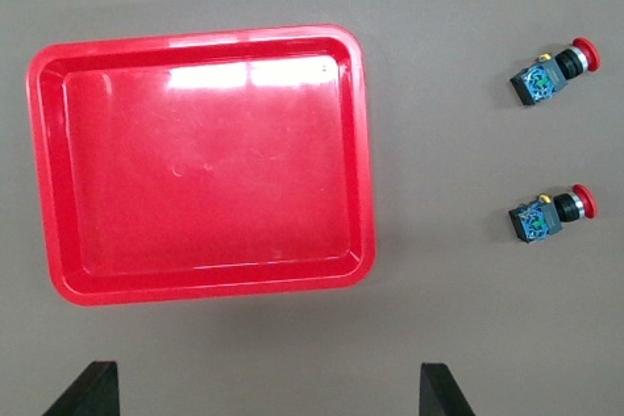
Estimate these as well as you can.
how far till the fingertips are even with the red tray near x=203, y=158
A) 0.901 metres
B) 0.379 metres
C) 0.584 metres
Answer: B)
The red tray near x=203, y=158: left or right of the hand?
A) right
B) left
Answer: B)
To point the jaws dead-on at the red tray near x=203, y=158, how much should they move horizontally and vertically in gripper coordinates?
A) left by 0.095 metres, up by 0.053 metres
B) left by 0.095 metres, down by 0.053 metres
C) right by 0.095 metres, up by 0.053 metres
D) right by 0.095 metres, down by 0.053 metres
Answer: A)
